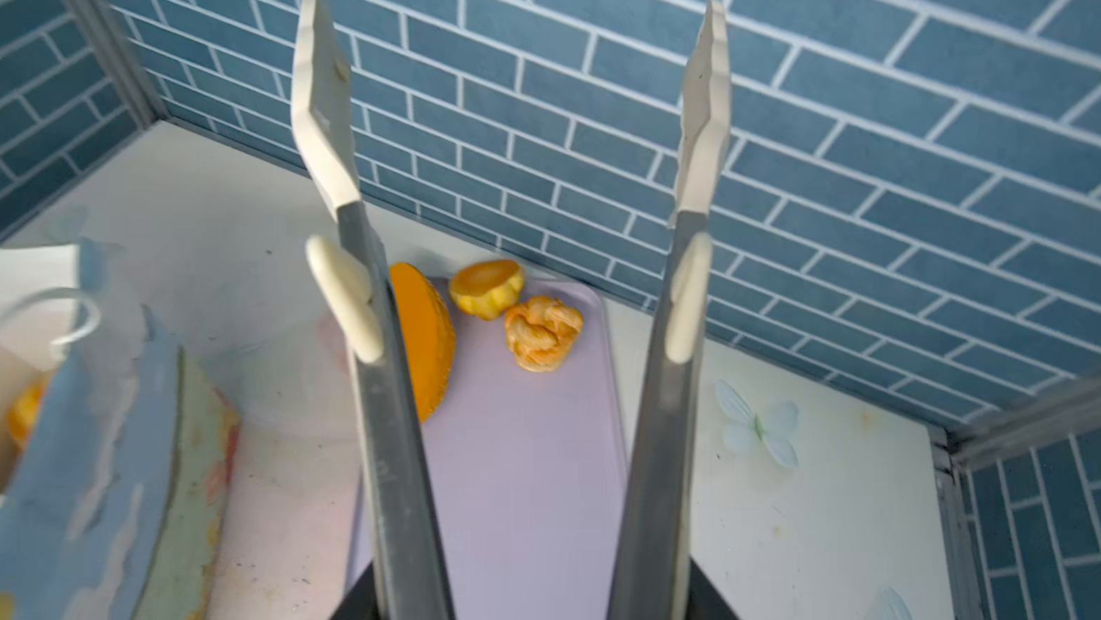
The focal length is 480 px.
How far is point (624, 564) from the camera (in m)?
0.070
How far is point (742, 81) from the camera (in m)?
0.398
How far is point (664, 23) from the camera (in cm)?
38.6
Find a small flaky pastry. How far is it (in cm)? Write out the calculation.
Position in the image: (545, 321)
Endpoints: (519, 365), (555, 299)
Span in pixels = √((555 − 519)² + (365 − 299)²) = 75 px
Actual span ≈ 8.1 cm
Depth = focal length × actual span ÷ span in pixels = 480 × 8.1 ÷ 75 = 51.8 cm
